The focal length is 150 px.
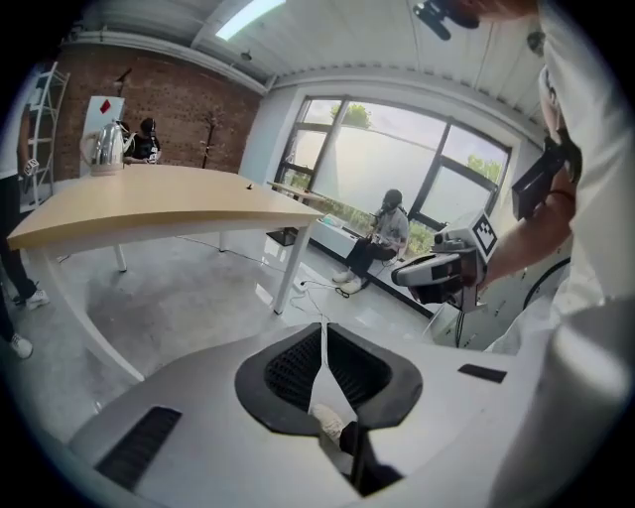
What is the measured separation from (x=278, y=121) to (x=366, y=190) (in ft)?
6.889

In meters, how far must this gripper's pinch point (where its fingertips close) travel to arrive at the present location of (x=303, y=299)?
1.115

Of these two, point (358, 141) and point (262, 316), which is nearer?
point (262, 316)

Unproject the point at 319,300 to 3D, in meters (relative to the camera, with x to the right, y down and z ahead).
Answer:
(-0.008, 0.393, 1.234)

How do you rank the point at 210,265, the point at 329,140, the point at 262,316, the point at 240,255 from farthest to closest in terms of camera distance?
the point at 329,140 > the point at 240,255 > the point at 210,265 > the point at 262,316

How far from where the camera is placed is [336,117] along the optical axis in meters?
1.850

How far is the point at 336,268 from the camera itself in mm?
1850

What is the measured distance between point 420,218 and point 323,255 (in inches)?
53.27

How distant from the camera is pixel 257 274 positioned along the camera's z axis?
1.208 m

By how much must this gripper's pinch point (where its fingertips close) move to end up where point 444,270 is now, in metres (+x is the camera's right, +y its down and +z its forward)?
(0.141, -0.033, 0.041)

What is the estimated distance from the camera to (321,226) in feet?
6.811

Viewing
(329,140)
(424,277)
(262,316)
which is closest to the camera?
(424,277)

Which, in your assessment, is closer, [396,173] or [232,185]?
[232,185]

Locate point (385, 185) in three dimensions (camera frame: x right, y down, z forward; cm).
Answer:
(85.7, -91.6, 180.5)

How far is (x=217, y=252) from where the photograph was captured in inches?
48.34

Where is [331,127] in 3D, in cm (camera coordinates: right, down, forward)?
(17.0, -197.5, 193.1)

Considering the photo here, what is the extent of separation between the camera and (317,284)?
4.641ft

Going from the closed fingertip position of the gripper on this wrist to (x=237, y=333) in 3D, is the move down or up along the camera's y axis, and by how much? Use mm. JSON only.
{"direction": "down", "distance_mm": 394}

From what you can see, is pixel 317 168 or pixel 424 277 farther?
pixel 317 168

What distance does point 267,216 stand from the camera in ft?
1.429

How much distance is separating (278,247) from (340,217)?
3.519 feet

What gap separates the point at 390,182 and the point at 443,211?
770 millimetres

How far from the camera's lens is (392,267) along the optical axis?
170.3 centimetres

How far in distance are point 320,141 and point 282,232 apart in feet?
5.485

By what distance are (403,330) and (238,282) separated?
1506mm

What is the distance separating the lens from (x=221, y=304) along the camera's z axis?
824 mm

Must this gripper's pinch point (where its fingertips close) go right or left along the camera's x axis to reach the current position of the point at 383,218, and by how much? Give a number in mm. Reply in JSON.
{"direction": "right", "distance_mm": 642}
